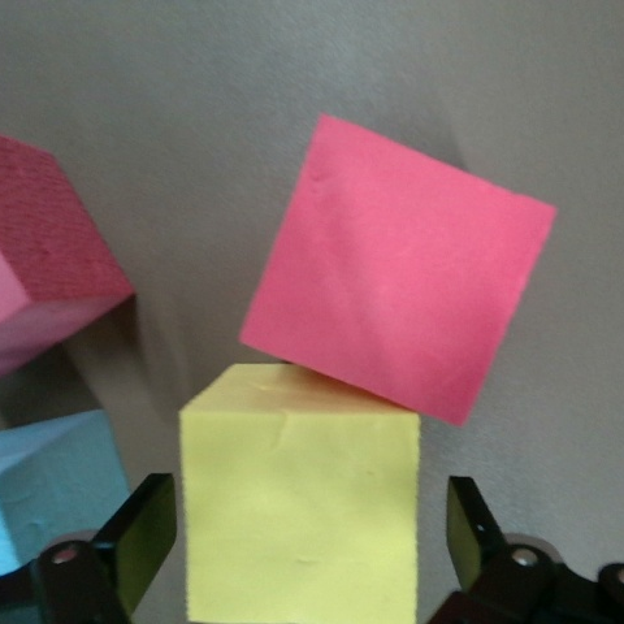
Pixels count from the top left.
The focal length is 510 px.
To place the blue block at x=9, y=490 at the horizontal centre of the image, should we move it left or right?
right
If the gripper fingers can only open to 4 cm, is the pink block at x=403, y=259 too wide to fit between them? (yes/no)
yes
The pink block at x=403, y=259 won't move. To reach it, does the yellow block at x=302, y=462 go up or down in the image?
up
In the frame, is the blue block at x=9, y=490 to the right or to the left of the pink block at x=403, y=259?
left
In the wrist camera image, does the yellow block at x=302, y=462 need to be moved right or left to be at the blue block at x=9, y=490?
left
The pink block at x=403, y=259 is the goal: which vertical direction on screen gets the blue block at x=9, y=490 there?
up
